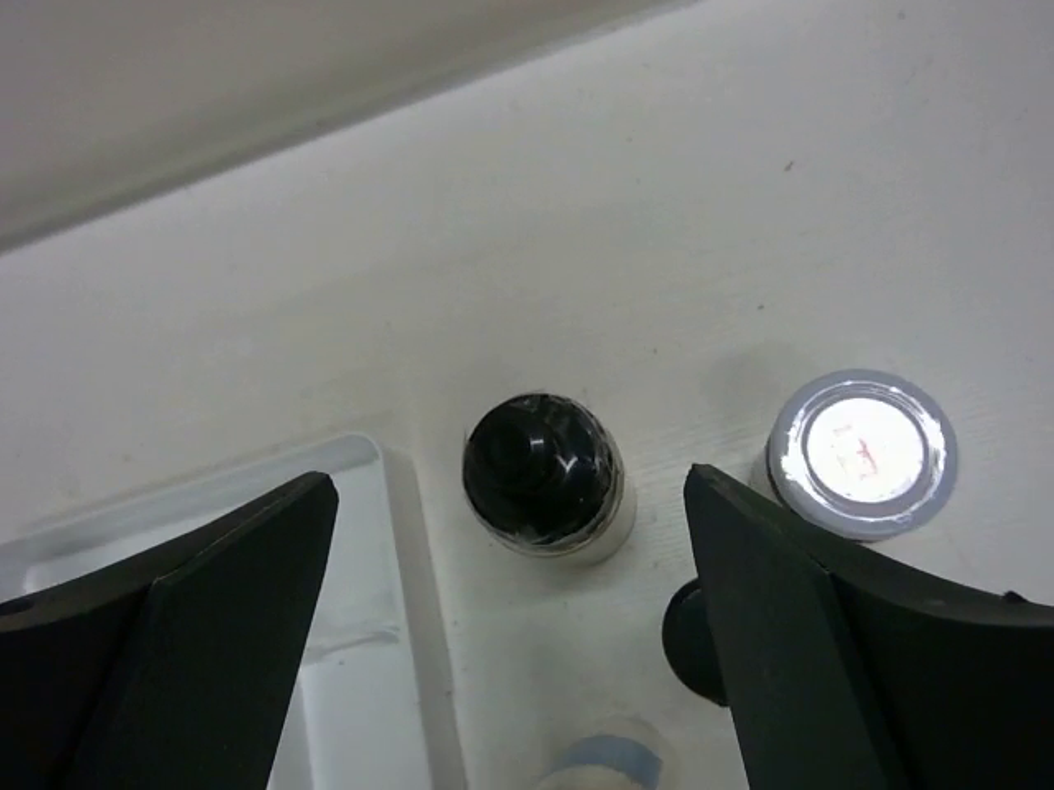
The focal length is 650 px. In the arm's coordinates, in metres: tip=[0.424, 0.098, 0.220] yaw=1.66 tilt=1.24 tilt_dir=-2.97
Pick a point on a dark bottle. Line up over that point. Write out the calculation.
Dark bottle: at (547, 486)
Spot straight below the gripper: (589, 548)
Offset right in the image ≈ -0.008 m
Offset up in the image ≈ 0.018 m
Image right, in the arm's axes = (cos(yaw), sin(yaw)) = (cos(1.66), sin(1.66)) = (-0.089, 0.996)
Image up, in the arm's axes = (-sin(yaw), cos(yaw)) = (-0.996, -0.089)
Move = offset right × image right + offset up × image up = -0.008 × (-0.089, 0.996) + 0.018 × (-0.996, -0.089) = (-0.017, -0.010) m
Target = tip + move = (0.424, 0.098) + (-0.017, -0.010) = (0.407, 0.088) m
Length of the move = √((-0.017)² + (-0.010)²) = 0.01972 m
Lined up to begin with (within 0.02 m)? 0.01972 < 0.02, so yes
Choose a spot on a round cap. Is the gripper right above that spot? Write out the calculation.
Round cap: at (862, 445)
Spot straight below the gripper: (589, 548)
Offset right in the image ≈ 0.101 m
Offset up in the image ≈ 0.030 m
Image right, in the arm's axes = (cos(yaw), sin(yaw)) = (cos(1.66), sin(1.66)) = (-0.089, 0.996)
Image up, in the arm's axes = (-sin(yaw), cos(yaw)) = (-0.996, -0.089)
Move = offset right × image right + offset up × image up = 0.101 × (-0.089, 0.996) + 0.030 × (-0.996, -0.089) = (-0.039, 0.098) m
Target = tip + move = (0.424, 0.098) + (-0.039, 0.098) = (0.385, 0.196) m
Length of the move = √((-0.039)² + 0.098²) = 0.105 m
Lined up (within 0.02 m)? 0.105 ≥ 0.02, so no
